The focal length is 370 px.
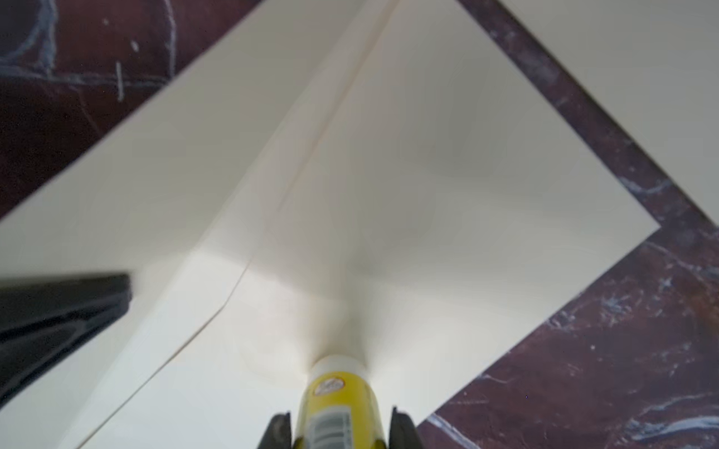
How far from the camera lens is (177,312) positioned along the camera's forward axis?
0.413ft

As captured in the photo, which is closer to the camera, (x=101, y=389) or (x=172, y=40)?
(x=172, y=40)

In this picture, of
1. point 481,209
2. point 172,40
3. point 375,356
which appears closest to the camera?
point 172,40

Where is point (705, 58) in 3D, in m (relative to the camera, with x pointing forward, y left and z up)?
(0.106, -0.093, 0.042)

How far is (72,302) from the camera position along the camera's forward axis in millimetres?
91

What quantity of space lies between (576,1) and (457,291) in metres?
0.084

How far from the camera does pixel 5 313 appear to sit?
0.259 feet

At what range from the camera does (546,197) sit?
0.391 feet

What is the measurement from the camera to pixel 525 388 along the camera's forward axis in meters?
0.154

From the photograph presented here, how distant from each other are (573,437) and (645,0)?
0.155 meters

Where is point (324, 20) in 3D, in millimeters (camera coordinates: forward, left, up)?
(94, 9, 48)

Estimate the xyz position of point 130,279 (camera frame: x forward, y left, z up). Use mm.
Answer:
(113, 71, -16)

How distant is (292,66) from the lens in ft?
0.321

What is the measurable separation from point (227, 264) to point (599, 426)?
0.166 metres

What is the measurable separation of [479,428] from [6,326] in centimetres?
16.3

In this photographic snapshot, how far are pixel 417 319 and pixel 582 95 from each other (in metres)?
0.081

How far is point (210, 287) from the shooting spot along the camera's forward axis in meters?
0.123

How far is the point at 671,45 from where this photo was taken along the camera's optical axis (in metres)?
0.104

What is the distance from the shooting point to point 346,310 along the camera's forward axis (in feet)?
0.428

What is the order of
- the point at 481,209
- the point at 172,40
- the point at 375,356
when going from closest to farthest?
the point at 172,40, the point at 481,209, the point at 375,356

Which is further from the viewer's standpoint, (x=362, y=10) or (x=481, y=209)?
(x=481, y=209)

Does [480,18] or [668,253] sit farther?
[668,253]

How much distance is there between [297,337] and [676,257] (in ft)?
0.431
